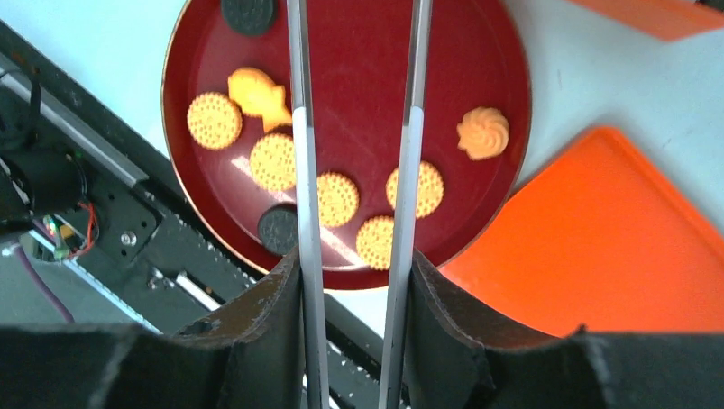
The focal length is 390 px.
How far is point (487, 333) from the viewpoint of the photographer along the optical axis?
6.9cm

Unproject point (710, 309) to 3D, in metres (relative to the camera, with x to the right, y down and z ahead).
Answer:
(0.308, 0.093, 0.340)

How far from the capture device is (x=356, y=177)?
344 millimetres

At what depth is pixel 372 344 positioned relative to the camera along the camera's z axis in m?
0.392

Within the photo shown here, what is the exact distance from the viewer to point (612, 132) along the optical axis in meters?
0.310

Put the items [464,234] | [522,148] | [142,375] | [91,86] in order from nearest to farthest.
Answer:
[142,375]
[522,148]
[464,234]
[91,86]

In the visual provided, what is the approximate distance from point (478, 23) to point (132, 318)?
1.434 feet

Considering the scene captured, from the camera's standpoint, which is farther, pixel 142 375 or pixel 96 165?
pixel 96 165

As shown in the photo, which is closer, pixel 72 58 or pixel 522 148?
pixel 522 148

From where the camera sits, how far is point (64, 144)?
366 millimetres

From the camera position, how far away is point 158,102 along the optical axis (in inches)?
13.91

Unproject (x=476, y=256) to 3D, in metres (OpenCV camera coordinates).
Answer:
(0.104, 0.047, 0.352)

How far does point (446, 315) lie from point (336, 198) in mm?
263

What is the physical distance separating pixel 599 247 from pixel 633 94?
0.129 m

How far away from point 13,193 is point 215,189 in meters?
0.145

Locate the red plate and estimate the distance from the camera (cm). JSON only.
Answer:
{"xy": [354, 98], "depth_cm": 32.9}

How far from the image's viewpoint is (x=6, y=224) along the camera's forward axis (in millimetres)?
276

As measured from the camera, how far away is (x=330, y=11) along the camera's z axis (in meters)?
0.315
